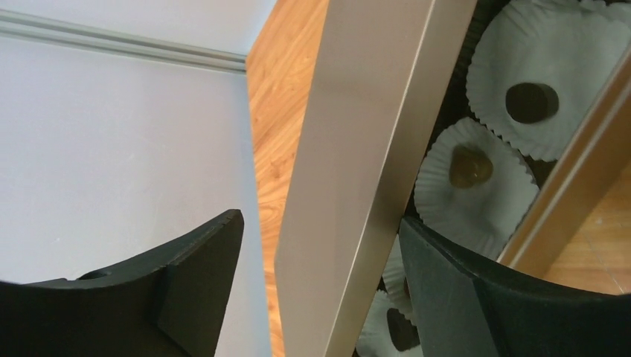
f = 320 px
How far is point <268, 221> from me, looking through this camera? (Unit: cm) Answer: approx. 57.0 centimeters
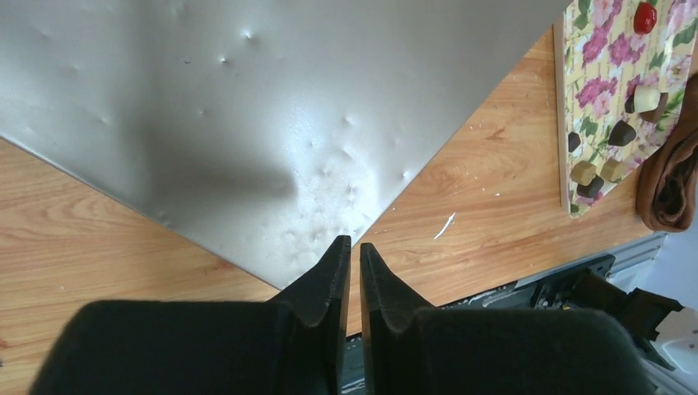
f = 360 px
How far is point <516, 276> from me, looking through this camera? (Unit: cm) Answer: approx. 47.4 centimeters
